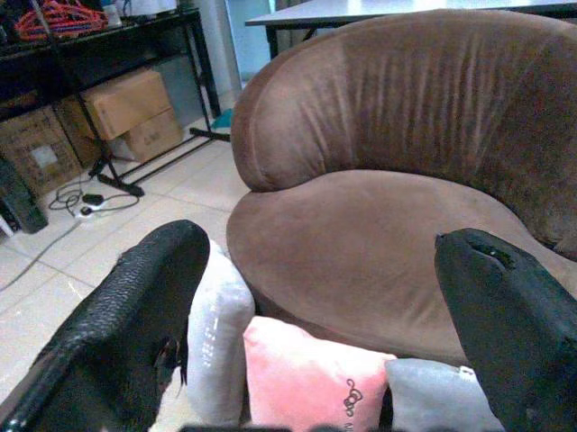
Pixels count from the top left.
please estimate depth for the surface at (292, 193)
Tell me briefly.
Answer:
The range from the camera to the surface at (292, 193) is 93.6 cm.
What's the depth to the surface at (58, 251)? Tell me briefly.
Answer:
The estimated depth of the surface at (58, 251) from the camera is 151.9 cm.
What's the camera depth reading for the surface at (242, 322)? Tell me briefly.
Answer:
The depth of the surface at (242, 322) is 69.9 cm.
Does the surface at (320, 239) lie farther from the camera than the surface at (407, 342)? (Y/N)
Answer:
Y
